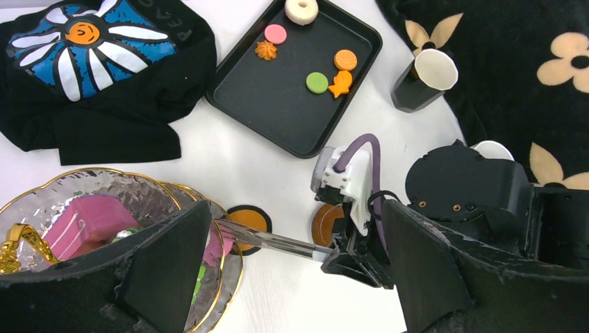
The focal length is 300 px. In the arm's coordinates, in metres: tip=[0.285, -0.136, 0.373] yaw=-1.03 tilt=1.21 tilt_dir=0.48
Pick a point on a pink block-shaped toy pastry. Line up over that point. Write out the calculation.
Pink block-shaped toy pastry: at (94, 216)
Going straight down, the gripper lands at: (264, 243)
Error right in the picture ≈ -0.133 m
Error up in the picture ≈ 0.006 m
Picture right, in the arm's axes = (cos(yaw), sin(yaw)) = (cos(-1.03), sin(-1.03)) = (0.515, -0.857)
Picture up, in the arm's axes = (-sin(yaw), cos(yaw)) = (0.857, 0.515)
Move = error right × picture right + error up × picture up = -0.133 × (0.515, -0.857) + 0.006 × (0.857, 0.515) = (-0.063, 0.117) m
Goal = tip + move = (0.285, -0.136) + (-0.063, 0.117) = (0.222, -0.019) m
Length of the move = √((-0.063)² + 0.117²) = 0.133 m
Lined up already (within 0.02 m)? 0.133 ≥ 0.02, so no
